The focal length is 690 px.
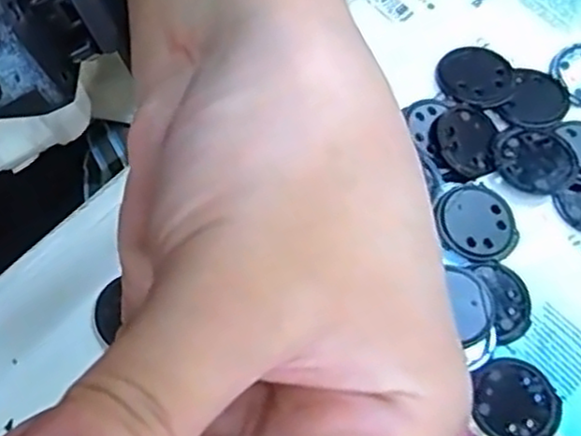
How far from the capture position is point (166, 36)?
140 mm

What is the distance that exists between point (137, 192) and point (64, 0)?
63mm

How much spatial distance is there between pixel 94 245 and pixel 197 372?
175 mm

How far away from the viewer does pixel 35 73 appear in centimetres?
15.6

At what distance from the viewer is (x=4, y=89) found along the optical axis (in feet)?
0.519

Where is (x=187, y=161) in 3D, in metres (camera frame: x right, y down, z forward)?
(-0.017, -0.009, 0.104)

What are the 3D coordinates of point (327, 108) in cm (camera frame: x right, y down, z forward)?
(0.4, -1.7, 11.0)

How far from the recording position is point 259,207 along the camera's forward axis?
98 mm

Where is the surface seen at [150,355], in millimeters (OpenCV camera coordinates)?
(-19, 18, 89)

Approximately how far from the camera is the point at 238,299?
3.65 inches

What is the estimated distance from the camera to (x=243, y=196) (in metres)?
0.099

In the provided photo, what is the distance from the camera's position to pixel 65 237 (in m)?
0.250

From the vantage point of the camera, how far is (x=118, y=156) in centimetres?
33.1

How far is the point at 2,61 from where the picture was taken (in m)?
0.153
